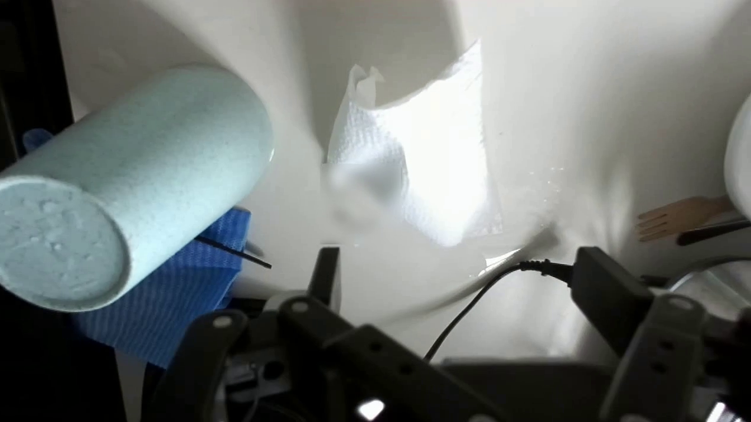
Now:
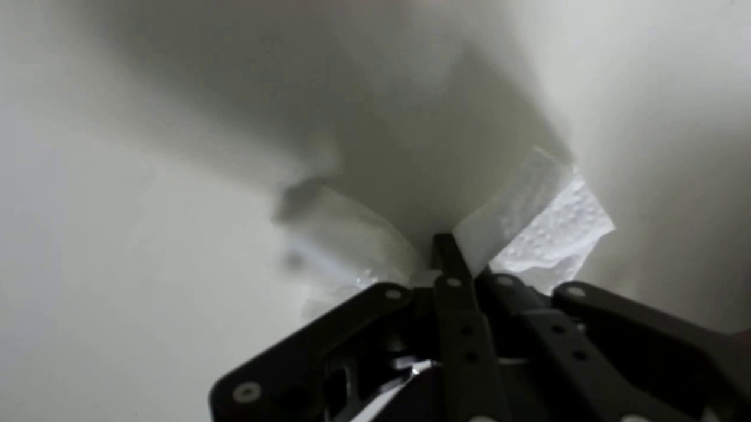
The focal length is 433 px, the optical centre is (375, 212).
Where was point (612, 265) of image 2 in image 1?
[607, 149]
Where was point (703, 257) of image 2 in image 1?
[675, 138]
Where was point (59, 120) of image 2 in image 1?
[306, 101]
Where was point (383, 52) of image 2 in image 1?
[450, 45]
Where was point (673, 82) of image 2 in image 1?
[627, 31]
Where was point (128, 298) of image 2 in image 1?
[335, 186]
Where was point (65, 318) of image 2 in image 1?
[308, 198]
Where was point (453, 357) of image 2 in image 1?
on the gripper
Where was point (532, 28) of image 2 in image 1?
[530, 17]
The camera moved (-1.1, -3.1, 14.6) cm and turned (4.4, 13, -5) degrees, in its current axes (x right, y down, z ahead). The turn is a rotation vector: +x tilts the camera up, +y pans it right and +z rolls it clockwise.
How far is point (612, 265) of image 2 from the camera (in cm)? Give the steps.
Match in image 1: (607, 149)
Lens distortion: small
With the camera's turn undone = (607, 149) rotated by (-4.4, -13, 5) degrees = (494, 201)
Shift in x = 494 − 612 = -118 px
Pixels from centre = 494 − 375 = 119 px
Depth = (focal length × move right − pixels from centre × move ahead) / shift = (433 × (-1.1) − 119 × 14.6) / (-118) = (-476.3 − 1737.4) / (-118) = -2213.7 / (-118) = 18.8 cm
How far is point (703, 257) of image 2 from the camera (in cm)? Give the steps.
Match in image 1: (675, 138)
Lens distortion: small
With the camera's turn undone = (675, 138) rotated by (-4.4, -13, 5) degrees = (549, 198)
Shift in x = 549 − 703 = -154 px
Pixels from centre = 549 − 375 = 174 px
Depth = (focal length × move right − pixels from centre × move ahead) / shift = (433 × (-1.1) − 174 × 14.6) / (-154) = (-476.3 − 2540.4) / (-154) = -3016.7 / (-154) = 19.6 cm
